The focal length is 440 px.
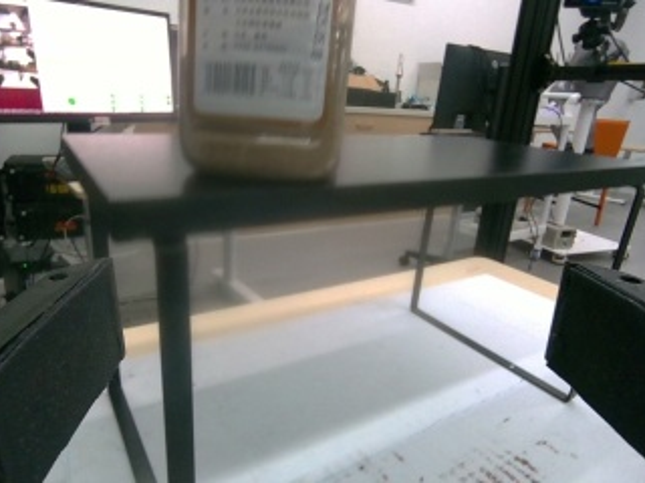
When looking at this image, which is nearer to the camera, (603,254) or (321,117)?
(321,117)

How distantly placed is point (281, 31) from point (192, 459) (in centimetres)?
17.7

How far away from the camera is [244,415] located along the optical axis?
35.3 centimetres

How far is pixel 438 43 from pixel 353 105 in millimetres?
1067

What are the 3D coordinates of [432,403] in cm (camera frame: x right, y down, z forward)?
(9.6, 14.3, 39.3)

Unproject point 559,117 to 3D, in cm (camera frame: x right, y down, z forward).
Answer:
(131.3, -69.1, 253.5)

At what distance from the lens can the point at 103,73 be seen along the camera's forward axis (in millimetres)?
1336

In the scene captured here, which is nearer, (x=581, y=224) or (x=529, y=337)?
(x=529, y=337)

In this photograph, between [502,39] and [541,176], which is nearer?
[541,176]

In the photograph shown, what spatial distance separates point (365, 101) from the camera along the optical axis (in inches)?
120.60

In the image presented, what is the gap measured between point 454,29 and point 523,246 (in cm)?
182.5

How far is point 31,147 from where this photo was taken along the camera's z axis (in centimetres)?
252.3

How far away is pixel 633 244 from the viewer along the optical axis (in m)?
3.200

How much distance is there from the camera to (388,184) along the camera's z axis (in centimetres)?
19.7

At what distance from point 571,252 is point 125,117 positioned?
2606 mm

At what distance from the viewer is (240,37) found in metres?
0.160

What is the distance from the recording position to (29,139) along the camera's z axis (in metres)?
2.501

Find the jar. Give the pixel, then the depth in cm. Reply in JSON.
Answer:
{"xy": [265, 91], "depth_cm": 16.5}
